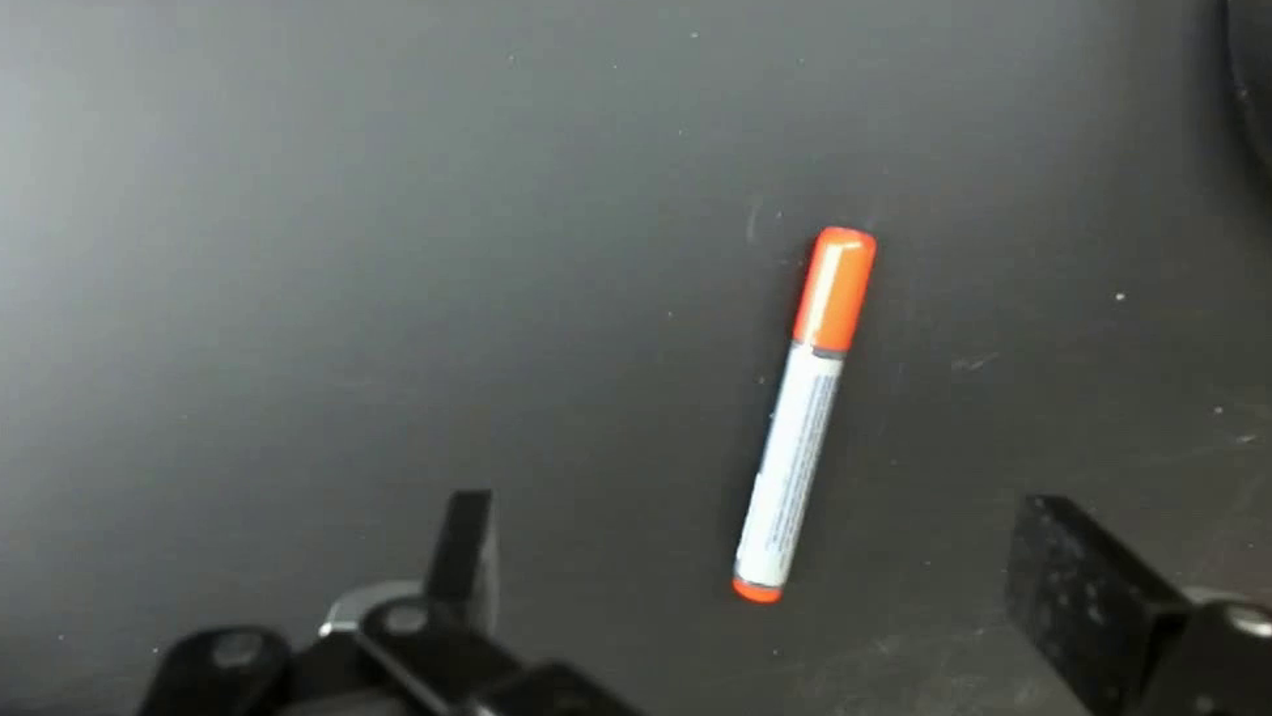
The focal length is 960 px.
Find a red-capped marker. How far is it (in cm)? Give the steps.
Location: (800, 431)
Endpoints: (756, 601), (850, 229)
Size in pixels = √((850 − 756)² + (601 − 229)²) = 384 px
Actual size ≈ 13.6 cm
Distance from the camera = focal length × actual size / size in pixels = 960 × 13.6 / 384 = 34.0 cm
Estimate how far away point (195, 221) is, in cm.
30.2
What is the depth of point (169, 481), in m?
0.331
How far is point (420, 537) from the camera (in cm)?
34.2
